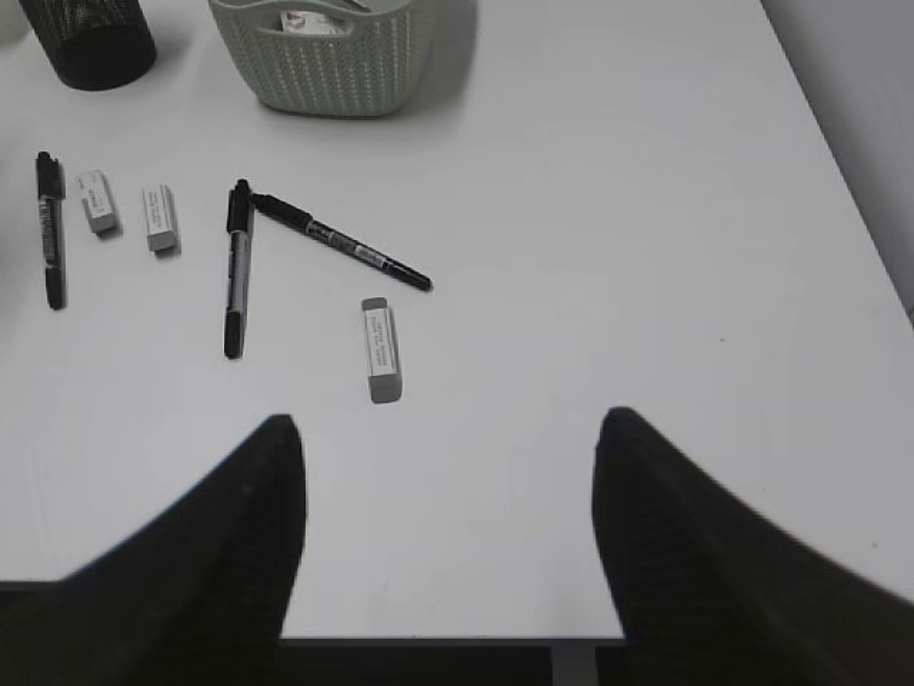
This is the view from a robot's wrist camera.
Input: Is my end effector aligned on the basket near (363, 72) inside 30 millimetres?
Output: No
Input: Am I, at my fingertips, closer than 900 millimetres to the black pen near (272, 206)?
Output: Yes
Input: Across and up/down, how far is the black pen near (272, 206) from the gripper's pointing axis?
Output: Move 112 millimetres left and 52 millimetres down.
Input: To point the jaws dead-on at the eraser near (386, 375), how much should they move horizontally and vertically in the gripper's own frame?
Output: You'd move 32 millimetres left and 114 millimetres down.
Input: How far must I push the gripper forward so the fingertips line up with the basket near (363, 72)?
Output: Estimated 409 millimetres.
